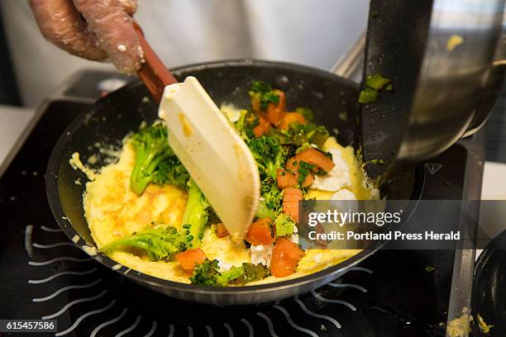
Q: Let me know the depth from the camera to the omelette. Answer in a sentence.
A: Along the camera's viewing axis, the omelette is 52.8cm out.
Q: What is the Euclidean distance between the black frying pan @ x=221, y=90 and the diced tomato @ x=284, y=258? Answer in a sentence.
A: The 3D distance between the black frying pan @ x=221, y=90 and the diced tomato @ x=284, y=258 comes to 17.2cm.
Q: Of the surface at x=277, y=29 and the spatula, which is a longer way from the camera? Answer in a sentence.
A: Between the surface at x=277, y=29 and the spatula, the object deeper in the scene is the surface at x=277, y=29.
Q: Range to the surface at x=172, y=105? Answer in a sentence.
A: The surface at x=172, y=105 is at a depth of 51.3cm.
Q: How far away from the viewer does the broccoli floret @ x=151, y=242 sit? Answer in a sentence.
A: In camera coordinates, the broccoli floret @ x=151, y=242 has a depth of 50.1cm.
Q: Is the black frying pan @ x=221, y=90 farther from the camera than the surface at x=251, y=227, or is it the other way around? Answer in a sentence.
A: Out of the black frying pan @ x=221, y=90 and the surface at x=251, y=227, the one further from the camera is the black frying pan @ x=221, y=90.
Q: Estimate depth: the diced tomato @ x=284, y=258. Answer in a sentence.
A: The image puts the diced tomato @ x=284, y=258 at a depth of 49.8cm.
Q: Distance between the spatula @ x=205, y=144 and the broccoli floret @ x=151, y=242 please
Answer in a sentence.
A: The segment joining the spatula @ x=205, y=144 and the broccoli floret @ x=151, y=242 has a length of 7.1cm.
